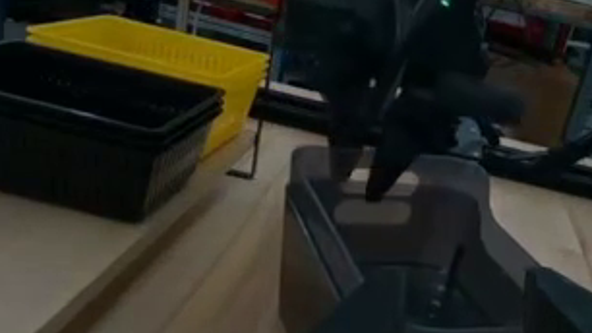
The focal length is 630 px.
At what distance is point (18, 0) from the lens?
9.434ft

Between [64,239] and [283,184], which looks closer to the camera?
[64,239]

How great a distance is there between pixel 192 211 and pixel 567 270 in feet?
1.075

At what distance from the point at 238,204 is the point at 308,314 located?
21.1 cm

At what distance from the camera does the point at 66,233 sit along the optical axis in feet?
1.266

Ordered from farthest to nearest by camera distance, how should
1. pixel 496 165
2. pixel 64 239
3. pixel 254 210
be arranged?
pixel 496 165 > pixel 254 210 > pixel 64 239

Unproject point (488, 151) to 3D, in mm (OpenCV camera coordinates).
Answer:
(233, -18, 735)

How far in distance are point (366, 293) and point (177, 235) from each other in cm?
39.9

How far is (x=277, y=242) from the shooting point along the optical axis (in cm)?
49.4

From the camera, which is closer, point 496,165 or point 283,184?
point 283,184

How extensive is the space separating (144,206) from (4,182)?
8.2cm

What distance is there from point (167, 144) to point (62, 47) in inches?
6.69

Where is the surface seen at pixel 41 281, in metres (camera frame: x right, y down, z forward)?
(-0.127, 0.059, 0.344)

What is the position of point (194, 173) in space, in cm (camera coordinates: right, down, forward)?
(-7.0, 0.5, 47.0)

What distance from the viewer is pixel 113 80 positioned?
0.476 meters

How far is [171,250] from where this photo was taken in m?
0.456

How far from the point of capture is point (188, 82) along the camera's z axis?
46.3 cm

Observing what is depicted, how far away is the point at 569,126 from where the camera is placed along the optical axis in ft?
8.009

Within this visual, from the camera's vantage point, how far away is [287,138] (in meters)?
0.718

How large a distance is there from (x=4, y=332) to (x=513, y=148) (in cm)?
63.6

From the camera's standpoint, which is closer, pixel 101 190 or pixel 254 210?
pixel 101 190

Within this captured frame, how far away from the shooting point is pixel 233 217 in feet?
1.707

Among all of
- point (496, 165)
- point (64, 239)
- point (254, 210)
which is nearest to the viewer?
point (64, 239)
